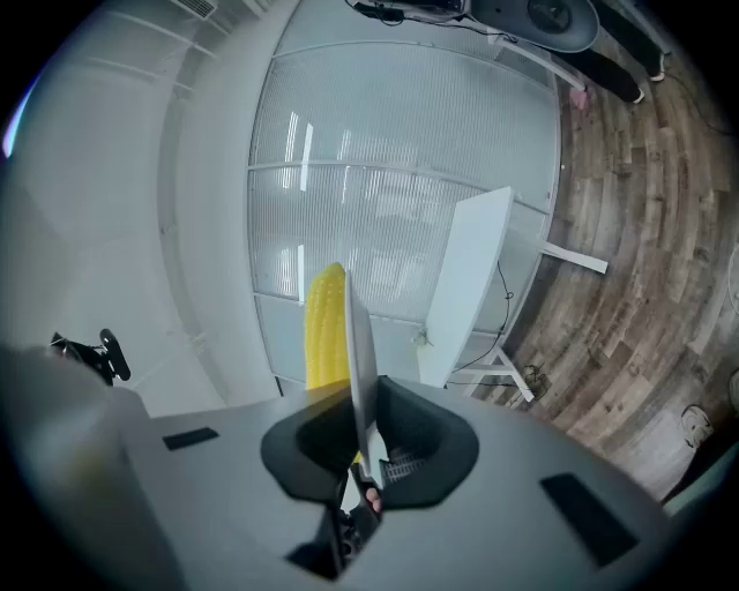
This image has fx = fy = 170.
The camera is separated from the surface at column 531, row 328 by 1093 mm.
The 3D distance between the surface at column 424, row 271 and the surface at column 297, row 249 comes to 924 mm.
Comparing how far the surface at column 516, row 398 and the surface at column 473, row 143 are from the camera, the farther is the surface at column 516, row 398.
The z-distance from the camera to the surface at column 424, row 271 is 1158 mm.
Of the surface at column 297, row 249 and the surface at column 244, row 329, the one sitting further away is the surface at column 244, row 329.
The 3D distance between the surface at column 473, row 143 and the surface at column 244, row 329 comes to 2512 mm.
